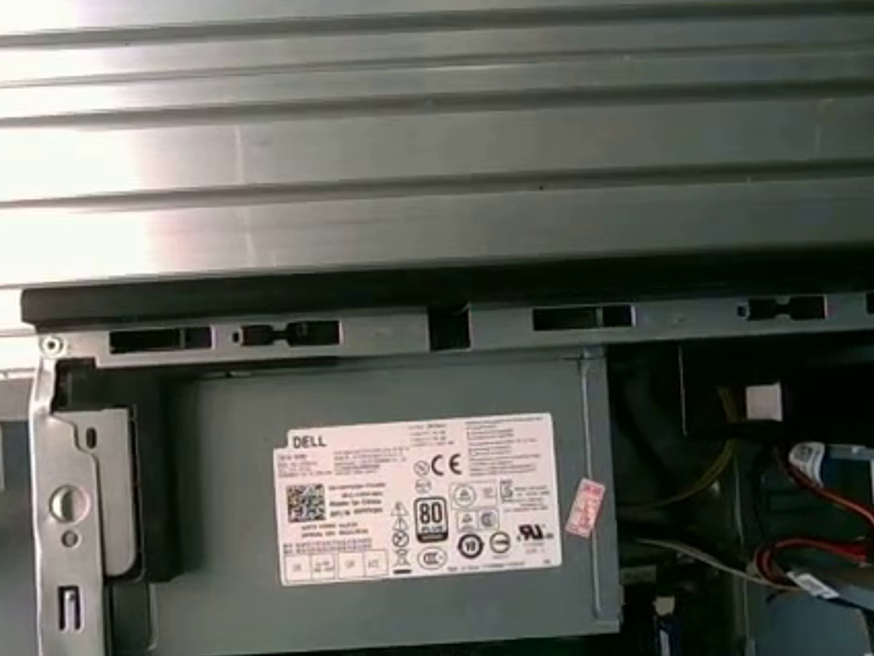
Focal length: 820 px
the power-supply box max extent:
0.118m
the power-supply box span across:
0.077m
